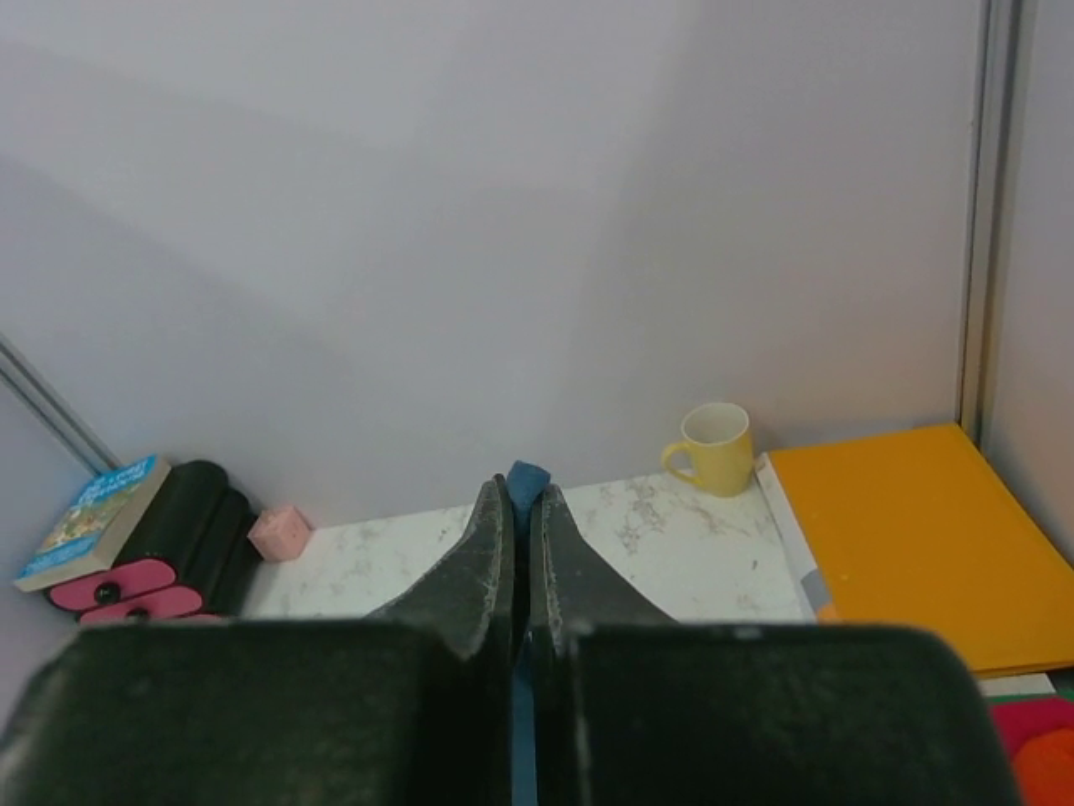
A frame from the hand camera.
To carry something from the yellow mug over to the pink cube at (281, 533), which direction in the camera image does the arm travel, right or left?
Left
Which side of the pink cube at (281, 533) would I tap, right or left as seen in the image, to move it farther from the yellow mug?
Right
